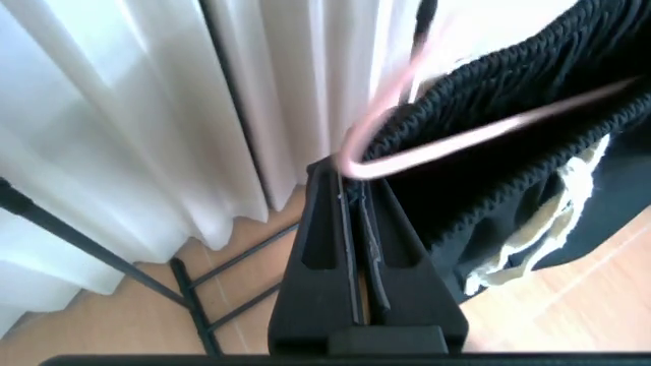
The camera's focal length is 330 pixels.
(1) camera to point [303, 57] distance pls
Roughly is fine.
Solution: About 75cm.
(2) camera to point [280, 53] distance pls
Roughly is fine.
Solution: About 72cm.
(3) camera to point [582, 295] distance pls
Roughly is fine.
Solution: About 109cm.
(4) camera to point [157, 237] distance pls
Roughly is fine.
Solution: About 102cm.
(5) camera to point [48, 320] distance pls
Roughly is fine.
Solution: About 106cm.
